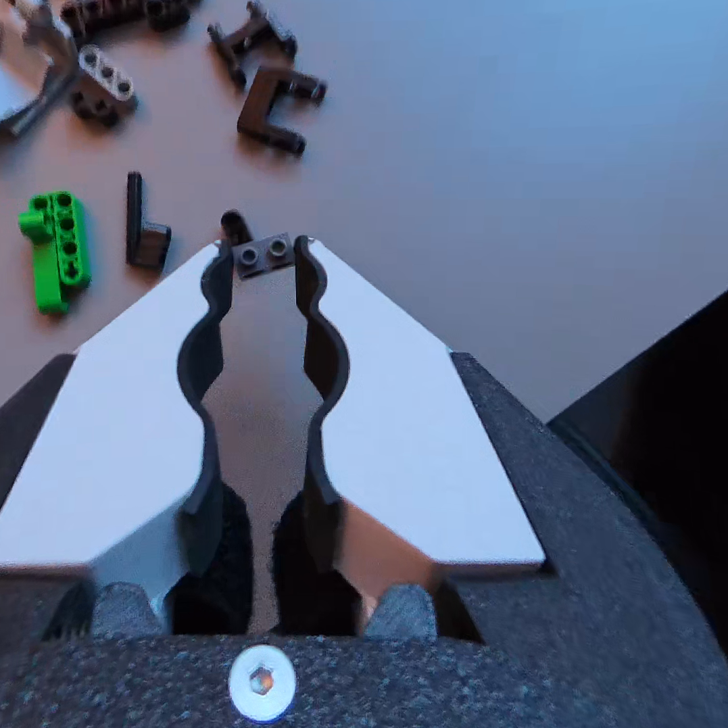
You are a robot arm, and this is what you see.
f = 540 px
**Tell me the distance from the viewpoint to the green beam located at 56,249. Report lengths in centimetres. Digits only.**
15.7

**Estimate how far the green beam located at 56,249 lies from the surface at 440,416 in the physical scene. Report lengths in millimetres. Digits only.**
137

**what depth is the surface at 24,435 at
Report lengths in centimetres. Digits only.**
7.4

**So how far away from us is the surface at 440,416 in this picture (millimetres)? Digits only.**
88

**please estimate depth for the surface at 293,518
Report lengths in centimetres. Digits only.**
17.3

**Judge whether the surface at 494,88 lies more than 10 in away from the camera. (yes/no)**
No

